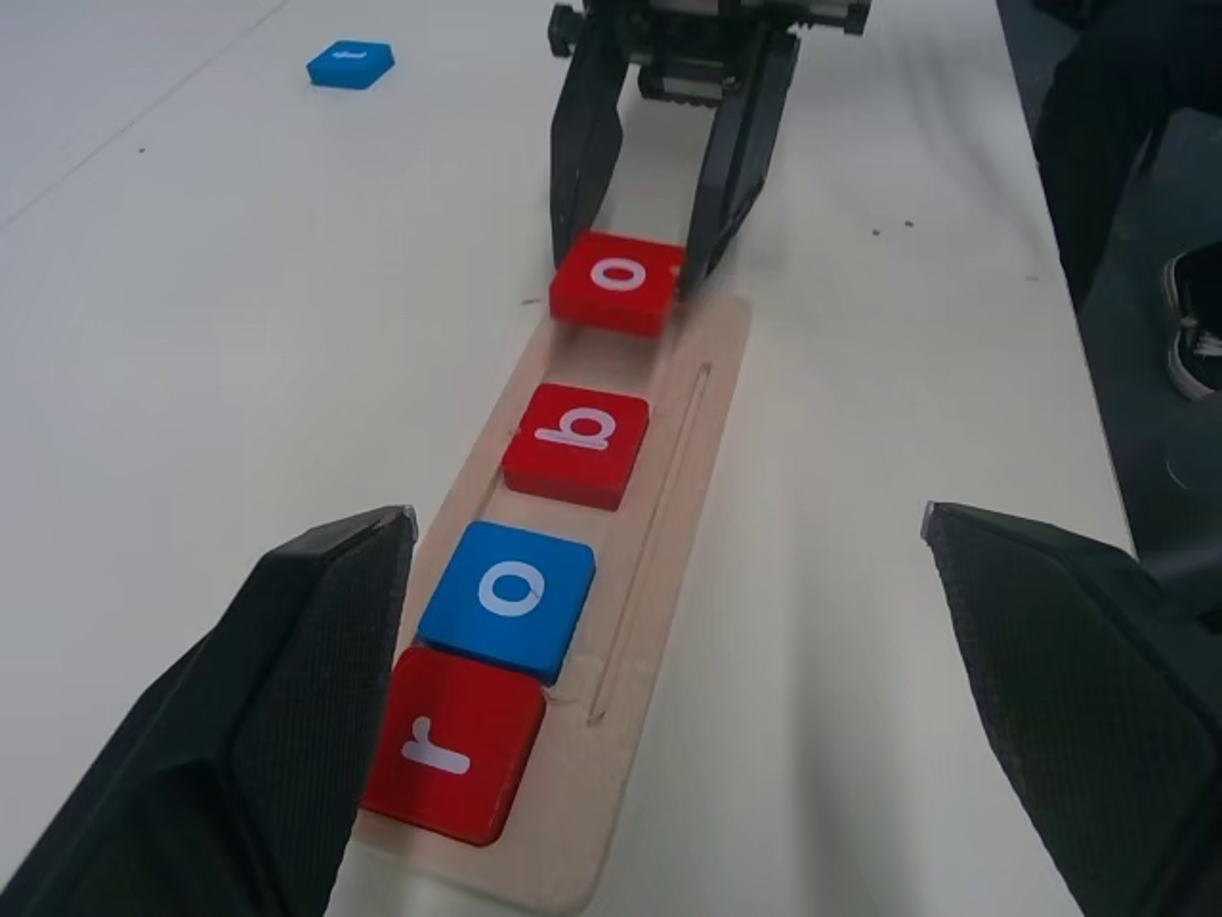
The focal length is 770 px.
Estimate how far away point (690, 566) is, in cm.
17.0
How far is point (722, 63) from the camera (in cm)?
22.3
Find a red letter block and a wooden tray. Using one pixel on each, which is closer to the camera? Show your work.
Red letter block: at (575, 447), depth ≈ 18.1 cm
Wooden tray: at (545, 860), depth ≈ 12.7 cm
Comparison: 12.7 < 18.1
Closer to the camera: wooden tray
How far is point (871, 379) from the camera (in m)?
0.204
